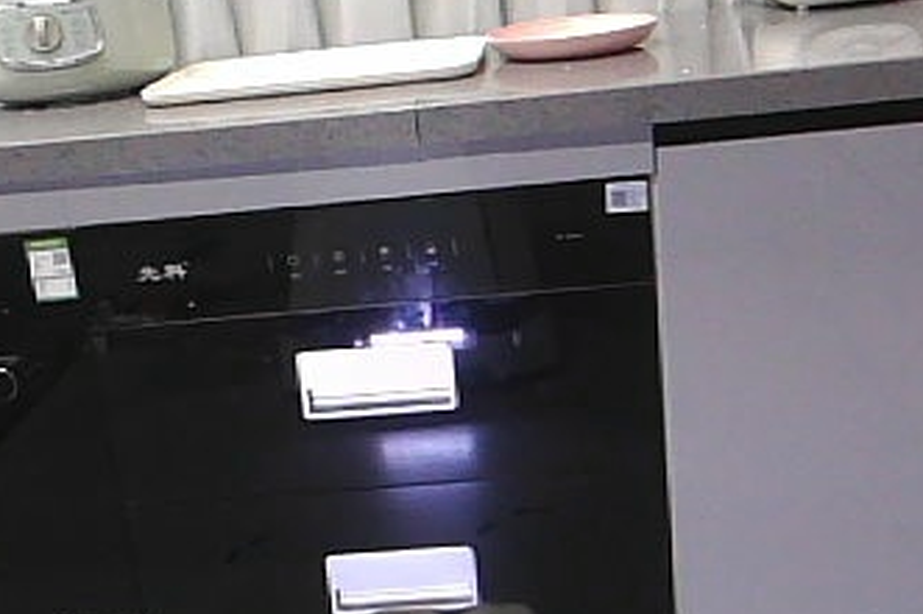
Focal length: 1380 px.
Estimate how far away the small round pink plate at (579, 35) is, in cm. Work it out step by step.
Physical size ≈ 17.6 cm
Opposite edges: (492, 43), (650, 30)
Size in pixels = √((650 − 492)² + (43 − 30)²) = 159 px
Distance = focal length × physical size ÷ size in pixels = 1380 × 17.6 ÷ 159 = 152.8 cm
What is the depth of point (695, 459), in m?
1.449
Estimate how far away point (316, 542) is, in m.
1.512
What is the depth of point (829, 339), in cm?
139.3
